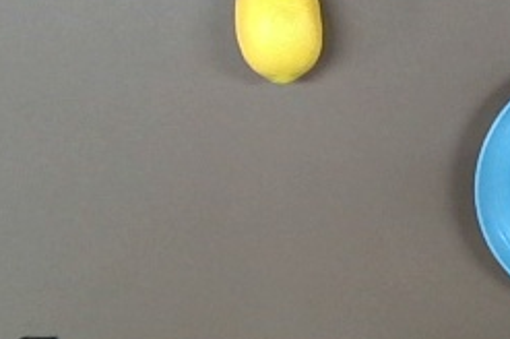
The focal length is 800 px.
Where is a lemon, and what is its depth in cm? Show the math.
Pixel: (275, 11)
Endpoints: (236, 19), (321, 19)
Size in pixels = 321 - 236 = 85 px
Real size ≈ 5.9 cm
Depth = focal length · real size / size in pixels = 800 · 5.9 / 85 = 55.5 cm
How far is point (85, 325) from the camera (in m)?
0.66
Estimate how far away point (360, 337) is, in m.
0.65
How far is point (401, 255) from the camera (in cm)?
64.1
